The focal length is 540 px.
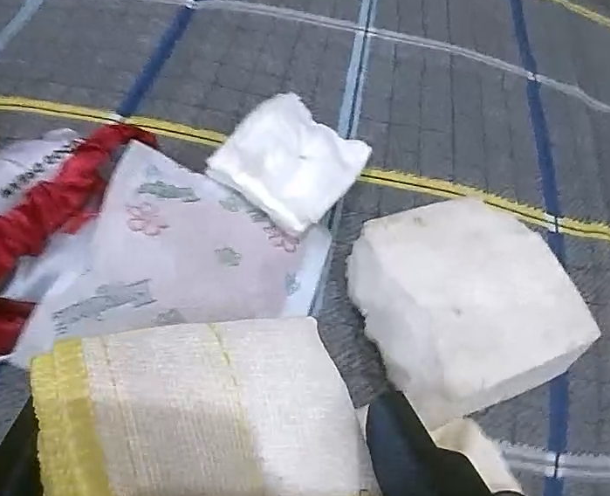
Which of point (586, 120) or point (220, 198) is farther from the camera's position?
point (586, 120)

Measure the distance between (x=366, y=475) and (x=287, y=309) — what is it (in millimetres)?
85

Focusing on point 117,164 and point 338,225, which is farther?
point 338,225

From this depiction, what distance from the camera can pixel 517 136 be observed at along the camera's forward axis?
0.855 feet

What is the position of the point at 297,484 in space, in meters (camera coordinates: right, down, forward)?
(0.000, 0.046, 0.099)

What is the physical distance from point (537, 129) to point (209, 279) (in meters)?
0.197

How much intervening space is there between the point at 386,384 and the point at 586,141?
0.618ft

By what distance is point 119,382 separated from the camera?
0.105 meters

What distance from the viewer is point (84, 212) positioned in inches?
6.98

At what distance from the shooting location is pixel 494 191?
0.238 meters

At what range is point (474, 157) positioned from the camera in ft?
0.814

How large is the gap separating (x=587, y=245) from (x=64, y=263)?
0.221 metres

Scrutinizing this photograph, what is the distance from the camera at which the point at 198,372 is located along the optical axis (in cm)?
11.2

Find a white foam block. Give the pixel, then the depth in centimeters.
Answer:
[470,305], 16.7 centimeters

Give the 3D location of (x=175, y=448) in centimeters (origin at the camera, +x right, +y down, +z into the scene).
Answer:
(-2.4, 3.9, 9.8)

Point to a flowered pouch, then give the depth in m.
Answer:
(169, 252), 0.166 m

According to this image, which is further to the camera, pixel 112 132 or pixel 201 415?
pixel 112 132

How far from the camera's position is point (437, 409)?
156mm

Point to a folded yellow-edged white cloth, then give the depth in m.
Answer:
[213, 427], 0.104 m

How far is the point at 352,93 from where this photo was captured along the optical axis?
263mm
